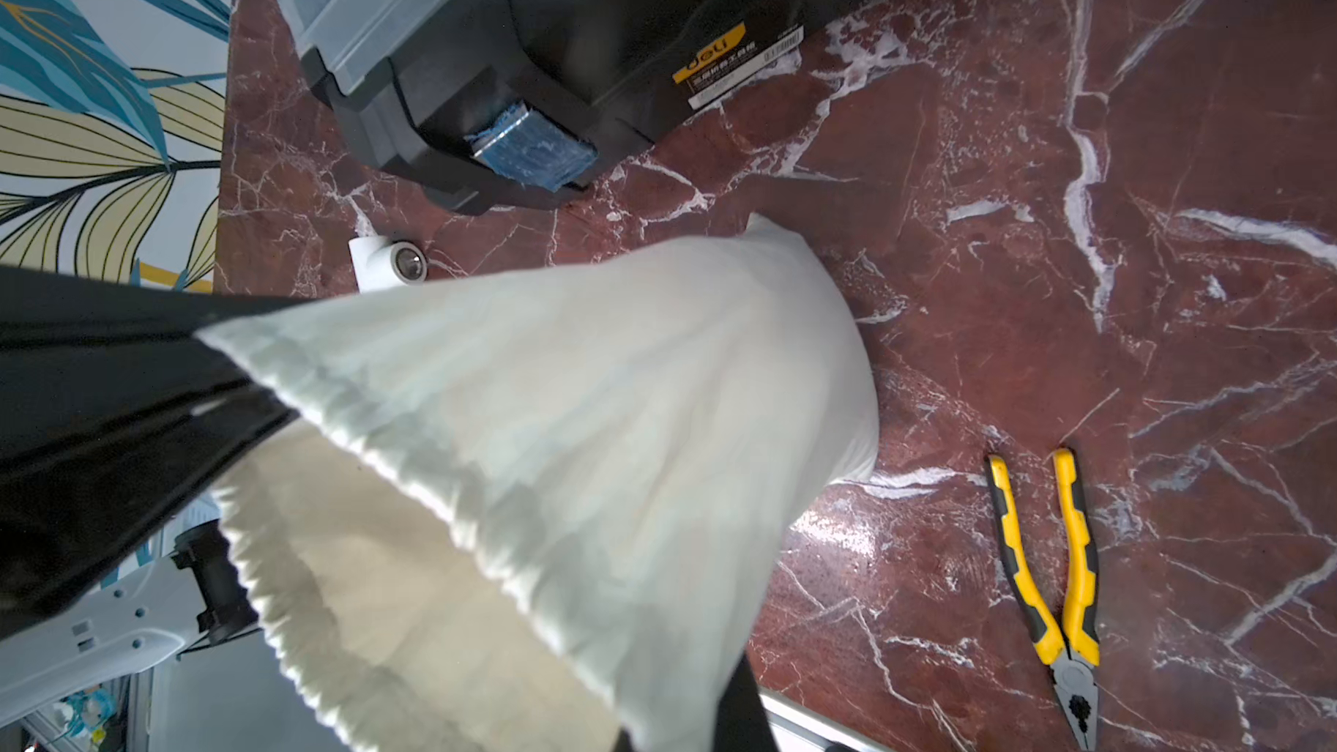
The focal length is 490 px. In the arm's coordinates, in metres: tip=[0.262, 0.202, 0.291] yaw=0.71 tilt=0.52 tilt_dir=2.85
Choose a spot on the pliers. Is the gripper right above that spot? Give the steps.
Pliers: pixel (1066, 652)
Spot straight below the gripper: (806, 394)
Error right in the image ≈ 0.163 m
Error up in the image ≈ -0.142 m
Image right, in the arm's axes = (cos(yaw), sin(yaw)) = (cos(0.71), sin(0.71)) = (0.758, 0.652)
Image up, in the arm's axes = (-sin(yaw), cos(yaw)) = (-0.652, 0.758)
Move = error right · image right + error up · image up = 0.163 · (0.758, 0.652) + (-0.142) · (-0.652, 0.758) = (0.216, -0.001) m
Goal = tip + move = (0.262, 0.202) + (0.216, -0.001) = (0.478, 0.201) m
Distance to move = √(0.216² + (-0.001)²) = 0.216 m
Lined up (within 0.02 m)? 0.216 ≥ 0.02, so no
